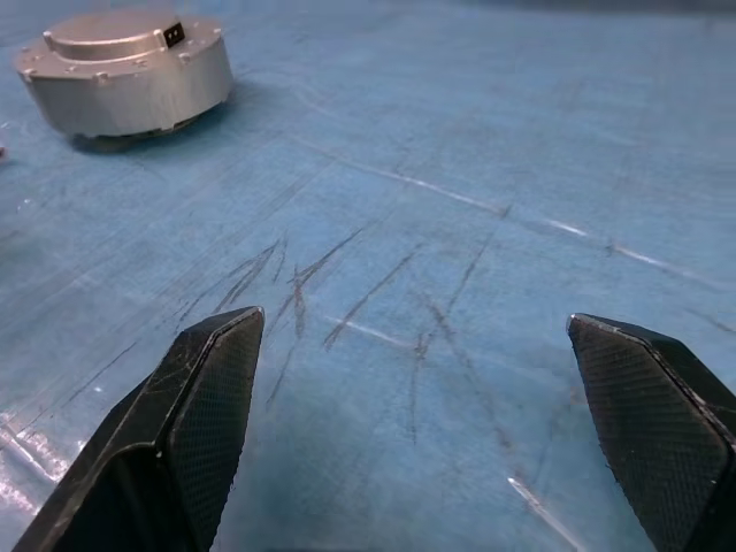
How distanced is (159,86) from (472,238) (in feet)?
0.500

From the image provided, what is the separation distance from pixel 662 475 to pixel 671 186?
131 mm

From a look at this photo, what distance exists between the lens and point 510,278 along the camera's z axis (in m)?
0.139

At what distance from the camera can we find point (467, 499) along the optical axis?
0.310 feet

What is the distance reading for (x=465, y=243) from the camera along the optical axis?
15.2 centimetres

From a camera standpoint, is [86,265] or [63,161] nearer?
[86,265]

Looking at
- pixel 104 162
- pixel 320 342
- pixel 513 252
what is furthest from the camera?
pixel 104 162

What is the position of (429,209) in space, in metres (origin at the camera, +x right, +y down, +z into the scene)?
(0.025, -0.025, 0.167)

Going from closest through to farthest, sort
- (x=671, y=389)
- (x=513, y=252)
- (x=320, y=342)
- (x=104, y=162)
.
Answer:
(x=671, y=389) < (x=320, y=342) < (x=513, y=252) < (x=104, y=162)

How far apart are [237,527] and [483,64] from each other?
0.253m

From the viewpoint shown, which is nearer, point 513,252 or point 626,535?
point 626,535

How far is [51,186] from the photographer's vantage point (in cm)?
19.8

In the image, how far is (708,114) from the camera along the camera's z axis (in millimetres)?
195

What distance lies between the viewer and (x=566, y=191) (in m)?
0.167

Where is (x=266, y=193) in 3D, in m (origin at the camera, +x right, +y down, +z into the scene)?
(-0.039, -0.034, 0.182)

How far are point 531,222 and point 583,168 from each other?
0.041 m

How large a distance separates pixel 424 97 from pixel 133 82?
0.136 m

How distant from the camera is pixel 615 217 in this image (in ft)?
0.508

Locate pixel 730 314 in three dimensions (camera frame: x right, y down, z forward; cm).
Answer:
(10.1, 1.0, 12.3)

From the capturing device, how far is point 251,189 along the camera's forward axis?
18.6 centimetres

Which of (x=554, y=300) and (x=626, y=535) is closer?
(x=626, y=535)

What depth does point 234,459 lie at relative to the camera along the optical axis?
0.081 m

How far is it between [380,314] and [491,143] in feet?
0.348
